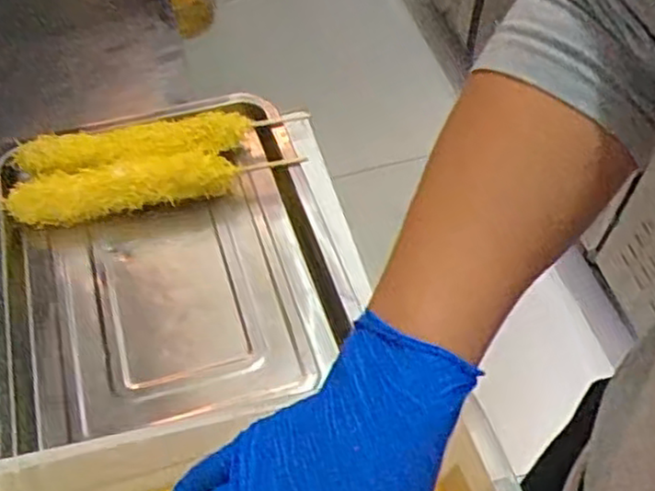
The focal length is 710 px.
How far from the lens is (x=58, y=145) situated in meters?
0.59

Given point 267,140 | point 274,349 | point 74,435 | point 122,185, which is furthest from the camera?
point 267,140

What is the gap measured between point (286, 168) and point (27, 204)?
0.21 metres

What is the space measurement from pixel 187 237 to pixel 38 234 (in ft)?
0.39

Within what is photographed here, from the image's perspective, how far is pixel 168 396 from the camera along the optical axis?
485 millimetres

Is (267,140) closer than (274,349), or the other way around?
(274,349)

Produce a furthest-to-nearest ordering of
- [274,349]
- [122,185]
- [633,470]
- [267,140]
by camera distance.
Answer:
1. [267,140]
2. [122,185]
3. [274,349]
4. [633,470]

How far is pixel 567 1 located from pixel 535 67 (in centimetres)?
3.0

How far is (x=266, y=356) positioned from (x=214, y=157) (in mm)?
184

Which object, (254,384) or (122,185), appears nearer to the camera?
(254,384)

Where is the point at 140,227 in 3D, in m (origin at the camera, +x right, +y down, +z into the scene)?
(-0.155, -0.015, 0.581)

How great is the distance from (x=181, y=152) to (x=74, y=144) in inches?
3.68

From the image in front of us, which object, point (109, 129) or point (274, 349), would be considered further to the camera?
point (109, 129)

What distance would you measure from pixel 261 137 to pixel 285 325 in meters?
0.19

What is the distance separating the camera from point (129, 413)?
476 millimetres

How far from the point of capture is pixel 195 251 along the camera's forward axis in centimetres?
59.2

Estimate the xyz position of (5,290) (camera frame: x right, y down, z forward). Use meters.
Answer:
(-0.243, 0.034, 0.528)

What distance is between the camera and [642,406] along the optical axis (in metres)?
0.29

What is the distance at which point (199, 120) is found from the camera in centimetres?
60.8

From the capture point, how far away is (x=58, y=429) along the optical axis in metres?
0.46

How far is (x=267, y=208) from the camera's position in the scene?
59.4 centimetres

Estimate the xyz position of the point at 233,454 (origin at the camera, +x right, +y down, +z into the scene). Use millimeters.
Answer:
(-48, 106, 356)

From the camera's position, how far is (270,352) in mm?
507
